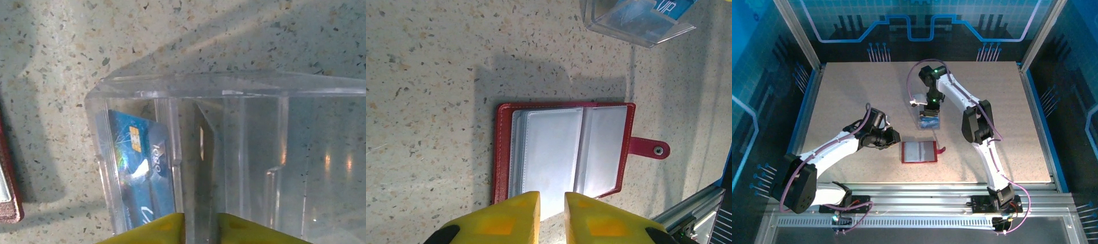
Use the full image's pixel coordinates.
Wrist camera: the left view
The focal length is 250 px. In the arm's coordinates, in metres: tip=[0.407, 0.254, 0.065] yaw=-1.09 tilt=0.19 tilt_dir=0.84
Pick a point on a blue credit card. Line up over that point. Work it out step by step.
Blue credit card: pixel (141, 168)
Going straight down, the gripper lands at: (204, 173)
Gap right in the image ≈ -0.028 m
Gap up in the image ≈ 0.012 m
Image right, in the arm's axes = (cos(yaw), sin(yaw)) = (cos(-1.09), sin(-1.09)) = (0.462, -0.887)
Image up, in the arm's axes = (-sin(yaw), cos(yaw)) = (0.887, 0.462)
Move = gap right × image right + gap up × image up = -0.028 × (0.462, -0.887) + 0.012 × (0.887, 0.462) = (-0.002, 0.030) m
New position = tip + move = (0.407, 0.254) + (-0.002, 0.030) = (0.405, 0.284) m
Length of the move = √((-0.002)² + 0.030²) = 0.030 m
Lined up to begin with (within 0.02 m)? 0.030 ≥ 0.02, so no
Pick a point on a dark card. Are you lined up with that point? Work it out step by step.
Dark card: pixel (203, 168)
Going straight down, the gripper lands at: (204, 173)
Gap right in the image ≈ -0.001 m
Gap up in the image ≈ 0.003 m
Image right, in the arm's axes = (cos(yaw), sin(yaw)) = (cos(-1.09), sin(-1.09)) = (0.462, -0.887)
Image up, in the arm's axes = (-sin(yaw), cos(yaw)) = (0.887, 0.462)
Move = gap right × image right + gap up × image up = -0.001 × (0.462, -0.887) + 0.003 × (0.887, 0.462) = (0.002, 0.002) m
New position = tip + move = (0.407, 0.254) + (0.002, 0.002) = (0.409, 0.256) m
Length of the move = √(0.002² + 0.002²) = 0.003 m
Lined up (within 0.02 m)? 0.003 < 0.02, so yes
